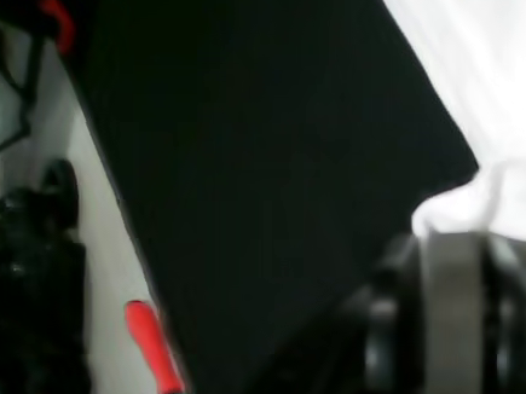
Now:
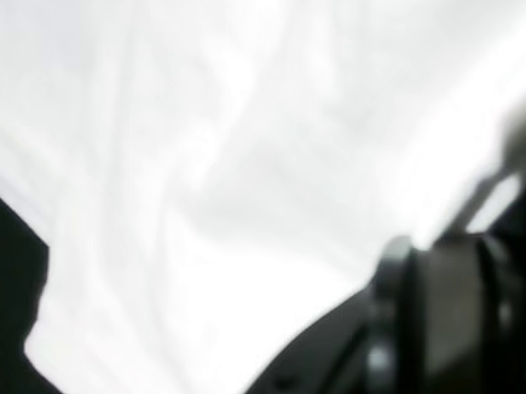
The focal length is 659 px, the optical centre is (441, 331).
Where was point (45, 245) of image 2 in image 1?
[423, 68]
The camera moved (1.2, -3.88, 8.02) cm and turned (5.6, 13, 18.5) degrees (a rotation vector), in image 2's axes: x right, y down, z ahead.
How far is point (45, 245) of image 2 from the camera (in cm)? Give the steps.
In image 1: (423, 68)
Lens distortion: small
With the camera's turn undone = (423, 68) rotated by (-5.6, -13, -18.5) degrees = (201, 173)
Disparity in x = 201 - 45 = 156 px
Pixels from centre = 201 - 441 = -240 px
Depth = (focal length * move right - pixels from centre * move ahead) / disparity = (659 * 1.2 - (-240) * 8.02) / 156 = (790.8 - (-1924.8)) / 156 = 2715.6 / 156 = 17.4 cm
